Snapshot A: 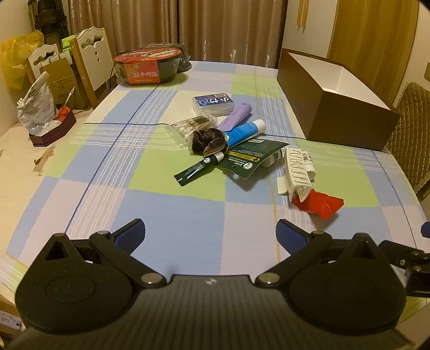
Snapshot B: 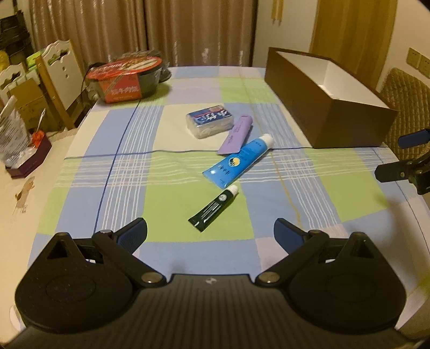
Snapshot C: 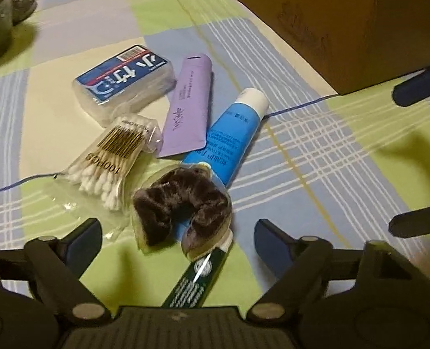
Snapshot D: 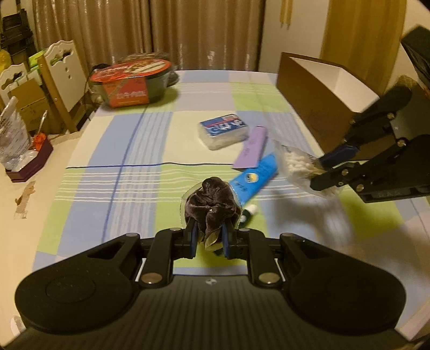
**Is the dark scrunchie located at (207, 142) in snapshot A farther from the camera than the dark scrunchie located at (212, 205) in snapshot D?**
Yes.

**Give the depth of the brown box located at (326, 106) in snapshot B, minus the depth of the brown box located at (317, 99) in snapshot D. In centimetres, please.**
-5.3 centimeters.

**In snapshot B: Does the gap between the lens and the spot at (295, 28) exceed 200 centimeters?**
No.

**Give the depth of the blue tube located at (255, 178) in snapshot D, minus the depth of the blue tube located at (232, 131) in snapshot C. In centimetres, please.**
6.4 centimeters.

